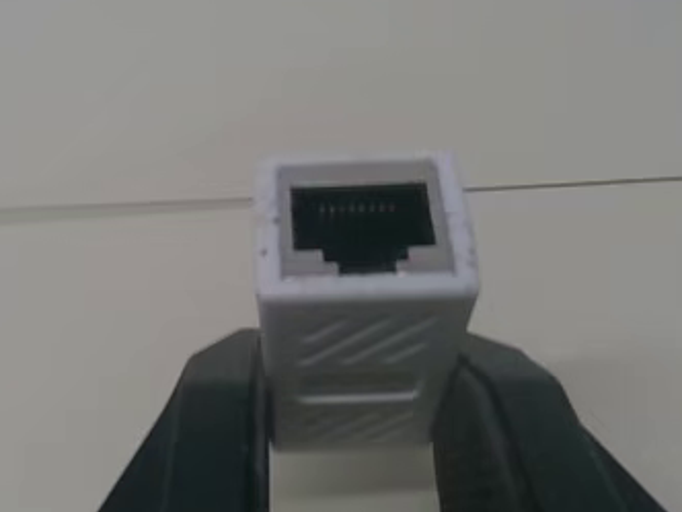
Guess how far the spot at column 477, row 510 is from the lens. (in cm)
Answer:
Roughly 7.5 cm
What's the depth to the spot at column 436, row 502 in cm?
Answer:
Roughly 9.2 cm
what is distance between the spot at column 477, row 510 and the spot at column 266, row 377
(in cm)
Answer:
Roughly 2.6 cm
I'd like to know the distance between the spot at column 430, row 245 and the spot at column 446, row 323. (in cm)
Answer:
Roughly 0.8 cm
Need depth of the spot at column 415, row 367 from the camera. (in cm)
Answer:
Roughly 8.5 cm
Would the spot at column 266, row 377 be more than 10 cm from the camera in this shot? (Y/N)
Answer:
N
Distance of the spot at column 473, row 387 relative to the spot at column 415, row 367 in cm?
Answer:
Roughly 0.7 cm
